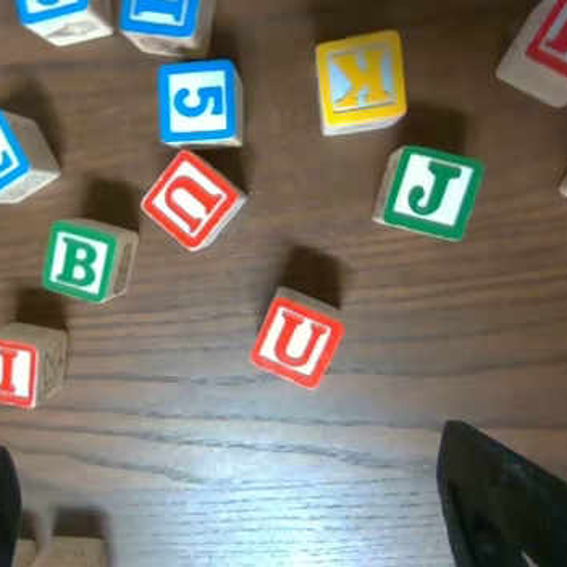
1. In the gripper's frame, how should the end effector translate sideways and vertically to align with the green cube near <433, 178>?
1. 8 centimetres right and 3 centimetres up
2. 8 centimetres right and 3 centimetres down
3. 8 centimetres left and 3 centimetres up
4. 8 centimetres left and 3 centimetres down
1
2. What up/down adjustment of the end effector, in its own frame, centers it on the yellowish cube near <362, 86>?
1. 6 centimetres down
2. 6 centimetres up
2
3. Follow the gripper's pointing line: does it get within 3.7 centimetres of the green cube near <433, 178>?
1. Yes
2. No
2
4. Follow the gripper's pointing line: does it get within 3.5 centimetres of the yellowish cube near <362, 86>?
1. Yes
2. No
2
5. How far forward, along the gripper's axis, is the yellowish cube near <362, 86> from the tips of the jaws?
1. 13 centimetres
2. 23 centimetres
1
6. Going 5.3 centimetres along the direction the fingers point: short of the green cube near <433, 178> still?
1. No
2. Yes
2
